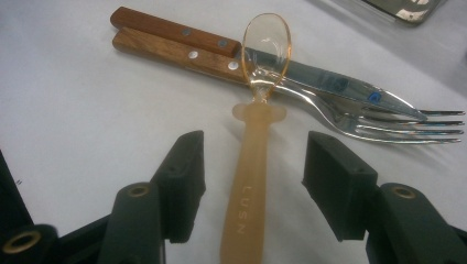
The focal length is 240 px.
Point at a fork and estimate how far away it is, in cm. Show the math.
Position in the image: (367, 123)
Edge pixels: (363, 139), (371, 105)
Span in pixels = sqrt((371 - 363)^2 + (139 - 105)^2) = 35 px
Physical span: about 1.8 cm
Depth = focal length * physical span / span in pixels = 240 * 1.8 / 35 = 12.3 cm
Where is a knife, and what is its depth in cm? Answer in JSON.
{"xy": [151, 36], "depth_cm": 15.8}
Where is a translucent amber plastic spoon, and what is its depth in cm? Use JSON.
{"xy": [248, 252], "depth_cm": 9.5}
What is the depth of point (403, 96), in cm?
13.9
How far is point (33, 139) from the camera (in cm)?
14.3
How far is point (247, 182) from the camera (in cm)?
10.4
